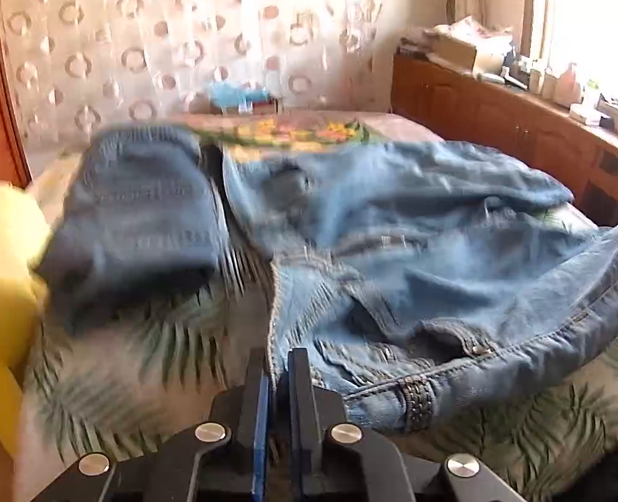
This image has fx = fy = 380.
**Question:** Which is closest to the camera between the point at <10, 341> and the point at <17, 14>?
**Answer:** the point at <10, 341>

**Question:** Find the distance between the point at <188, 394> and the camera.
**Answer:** 0.7 ft

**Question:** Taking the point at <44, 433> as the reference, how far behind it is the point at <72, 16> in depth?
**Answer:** 4.0 ft

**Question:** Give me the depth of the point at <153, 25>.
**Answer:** 5.3 ft

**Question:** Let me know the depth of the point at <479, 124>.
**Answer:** 5.6 ft

